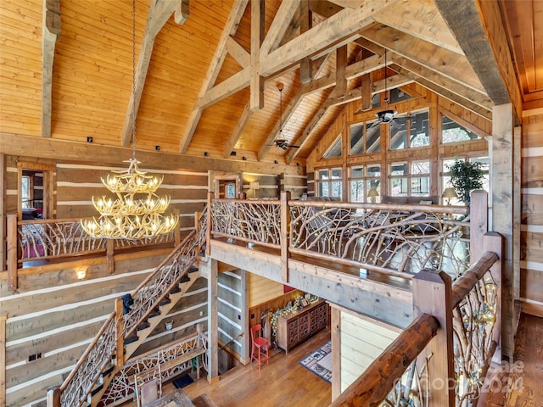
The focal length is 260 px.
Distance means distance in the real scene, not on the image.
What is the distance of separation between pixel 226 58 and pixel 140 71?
7.06ft

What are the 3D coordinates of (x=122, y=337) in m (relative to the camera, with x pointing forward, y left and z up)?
(5.40, 3.06, -2.76)

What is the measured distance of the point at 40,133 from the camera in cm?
543

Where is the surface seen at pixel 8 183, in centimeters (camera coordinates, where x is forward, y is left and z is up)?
(521, 522, 40)

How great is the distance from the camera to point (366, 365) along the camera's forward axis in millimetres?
4086

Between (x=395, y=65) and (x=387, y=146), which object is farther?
(x=387, y=146)

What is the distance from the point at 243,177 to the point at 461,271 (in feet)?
24.1

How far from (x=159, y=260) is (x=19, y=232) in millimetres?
2742

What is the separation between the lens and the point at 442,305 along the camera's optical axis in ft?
3.52

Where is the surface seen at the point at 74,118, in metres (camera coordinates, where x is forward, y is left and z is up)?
(5.76, 4.32, 1.87)

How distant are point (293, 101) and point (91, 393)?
893cm

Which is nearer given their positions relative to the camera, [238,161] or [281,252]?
[281,252]

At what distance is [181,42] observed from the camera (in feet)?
19.1

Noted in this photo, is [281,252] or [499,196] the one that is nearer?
[499,196]

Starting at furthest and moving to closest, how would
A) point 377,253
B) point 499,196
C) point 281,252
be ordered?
1. point 281,252
2. point 377,253
3. point 499,196

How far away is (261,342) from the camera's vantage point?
278 inches

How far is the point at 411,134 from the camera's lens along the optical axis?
350 inches

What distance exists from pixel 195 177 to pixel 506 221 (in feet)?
24.9

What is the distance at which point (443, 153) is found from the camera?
8109 millimetres

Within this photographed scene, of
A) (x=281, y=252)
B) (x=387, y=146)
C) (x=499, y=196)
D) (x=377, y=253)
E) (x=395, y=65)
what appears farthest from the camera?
(x=387, y=146)

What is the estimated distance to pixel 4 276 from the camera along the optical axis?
4809mm

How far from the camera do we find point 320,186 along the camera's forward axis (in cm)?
1154

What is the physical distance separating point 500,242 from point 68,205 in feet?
24.9
